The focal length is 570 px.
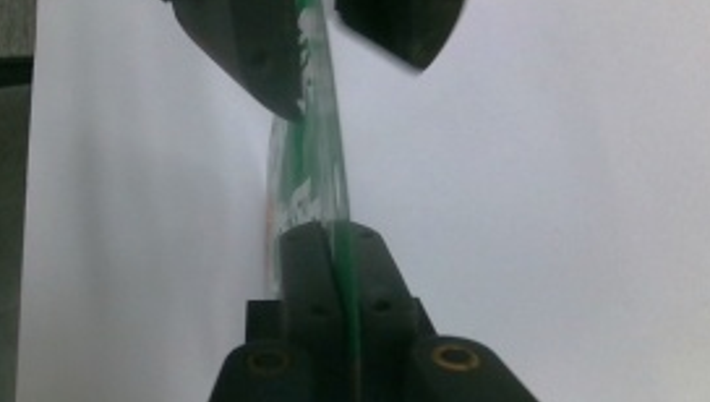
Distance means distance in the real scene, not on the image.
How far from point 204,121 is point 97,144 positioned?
0.209ft

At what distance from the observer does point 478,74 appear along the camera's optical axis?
0.343 m

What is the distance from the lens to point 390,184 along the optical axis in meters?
0.323

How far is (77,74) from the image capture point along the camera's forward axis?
12.65 inches

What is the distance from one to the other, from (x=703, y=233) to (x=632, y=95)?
85 millimetres

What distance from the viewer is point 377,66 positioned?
0.339m

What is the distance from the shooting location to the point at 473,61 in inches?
13.58

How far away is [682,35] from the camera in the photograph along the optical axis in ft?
1.180

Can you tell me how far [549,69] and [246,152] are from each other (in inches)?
7.09

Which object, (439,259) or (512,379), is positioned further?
(439,259)

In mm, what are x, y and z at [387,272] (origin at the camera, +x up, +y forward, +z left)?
(-12, 97, -5)

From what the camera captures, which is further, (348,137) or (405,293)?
(348,137)

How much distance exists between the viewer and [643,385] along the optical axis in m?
0.311

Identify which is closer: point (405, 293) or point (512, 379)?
point (512, 379)

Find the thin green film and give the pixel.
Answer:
(317,170)

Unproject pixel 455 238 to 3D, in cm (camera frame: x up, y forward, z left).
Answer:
(-2.1, 31.9, -5.3)

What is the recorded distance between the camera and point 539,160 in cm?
33.4

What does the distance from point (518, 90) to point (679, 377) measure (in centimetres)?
17.5
